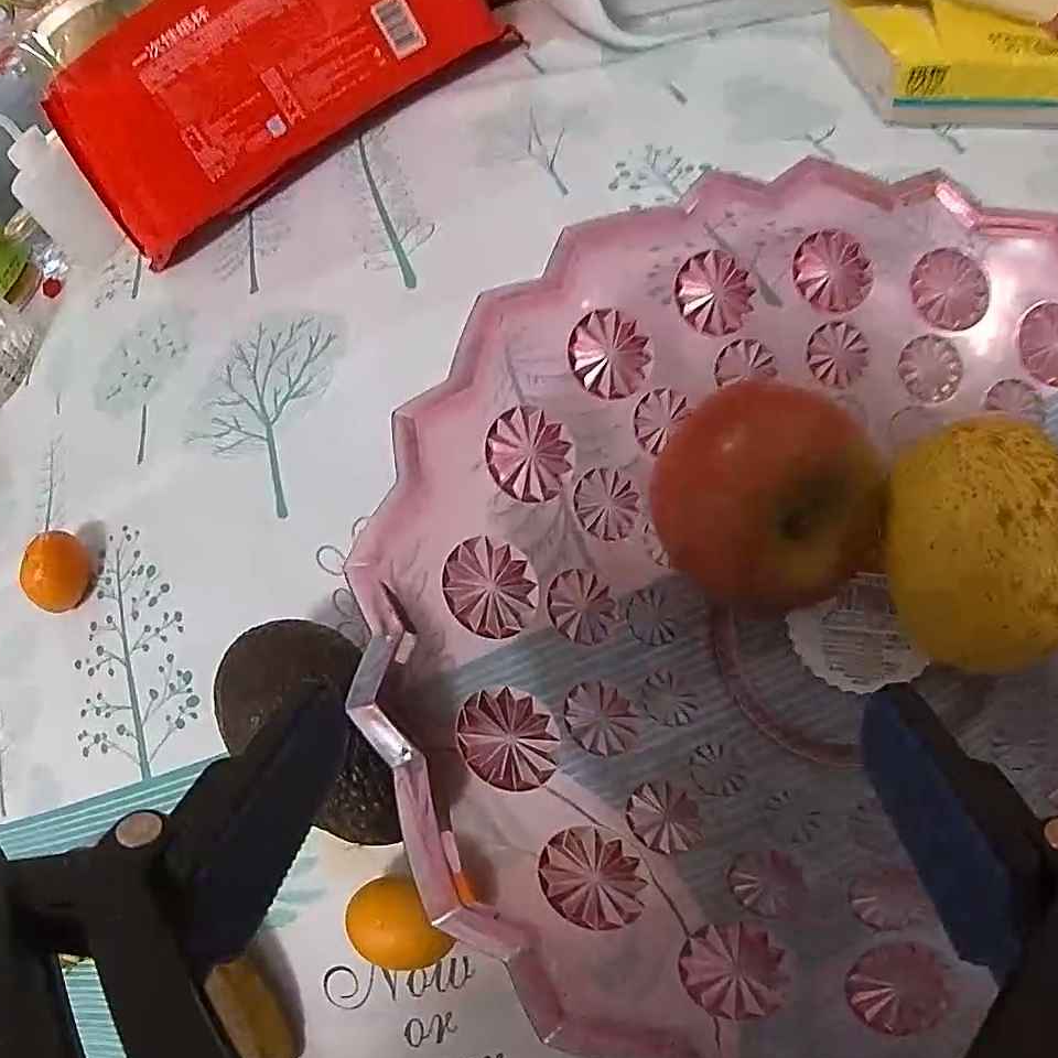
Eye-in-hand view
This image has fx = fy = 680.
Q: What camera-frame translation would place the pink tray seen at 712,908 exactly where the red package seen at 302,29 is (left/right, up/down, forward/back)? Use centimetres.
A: 20.9 cm left, 39.3 cm up, 16.3 cm forward
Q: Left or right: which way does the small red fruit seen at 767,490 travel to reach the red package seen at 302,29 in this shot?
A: Left
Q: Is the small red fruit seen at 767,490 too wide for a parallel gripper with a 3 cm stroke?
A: Yes
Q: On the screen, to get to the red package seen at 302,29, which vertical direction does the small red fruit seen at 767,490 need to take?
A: Up
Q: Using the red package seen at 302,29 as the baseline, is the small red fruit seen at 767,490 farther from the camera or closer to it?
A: Closer
